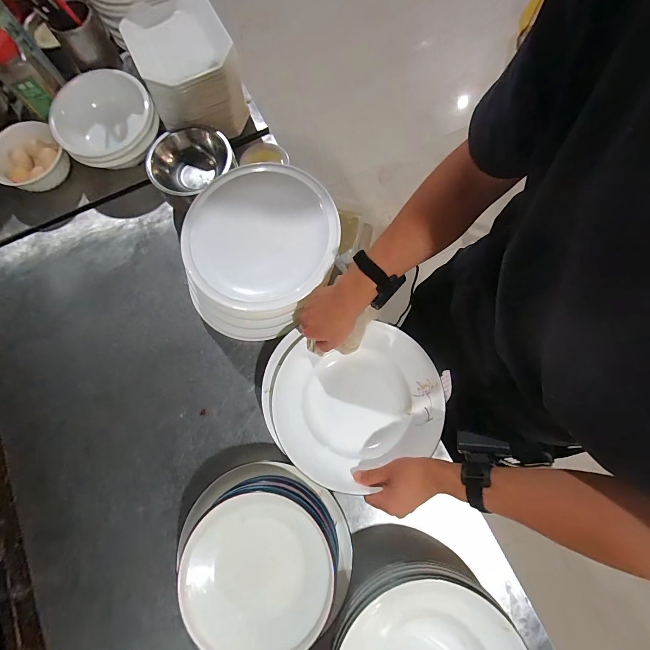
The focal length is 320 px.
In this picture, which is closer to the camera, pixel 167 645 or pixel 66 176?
pixel 167 645

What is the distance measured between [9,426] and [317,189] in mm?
775

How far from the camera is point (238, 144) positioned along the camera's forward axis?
0.845 m

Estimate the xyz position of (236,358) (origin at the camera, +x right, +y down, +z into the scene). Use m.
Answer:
(-0.192, 0.072, 0.699)

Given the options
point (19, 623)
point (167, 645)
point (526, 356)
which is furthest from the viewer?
point (19, 623)

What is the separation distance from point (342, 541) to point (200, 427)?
349 millimetres

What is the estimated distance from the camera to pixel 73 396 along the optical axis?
27.15 inches

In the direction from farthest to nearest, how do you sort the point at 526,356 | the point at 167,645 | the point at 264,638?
the point at 167,645
the point at 264,638
the point at 526,356

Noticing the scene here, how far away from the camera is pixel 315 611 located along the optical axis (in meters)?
0.481

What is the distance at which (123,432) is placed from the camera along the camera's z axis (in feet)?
2.207

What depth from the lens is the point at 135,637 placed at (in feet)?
1.880

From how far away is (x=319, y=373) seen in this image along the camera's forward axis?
62.0cm

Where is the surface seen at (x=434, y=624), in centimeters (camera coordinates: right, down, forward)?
(17.3, 47.5, 50.8)

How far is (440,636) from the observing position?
1.661 ft

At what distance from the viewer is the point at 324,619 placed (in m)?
0.476

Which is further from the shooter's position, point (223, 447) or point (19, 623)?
point (19, 623)

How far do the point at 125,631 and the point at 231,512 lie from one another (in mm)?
333

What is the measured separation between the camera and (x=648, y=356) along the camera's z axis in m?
0.240

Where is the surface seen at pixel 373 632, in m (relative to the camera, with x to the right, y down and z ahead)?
(0.073, 0.457, 0.477)

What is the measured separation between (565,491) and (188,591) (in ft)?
1.742

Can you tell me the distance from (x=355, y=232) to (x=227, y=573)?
4.675ft

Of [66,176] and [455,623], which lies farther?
[66,176]

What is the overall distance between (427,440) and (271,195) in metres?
0.543
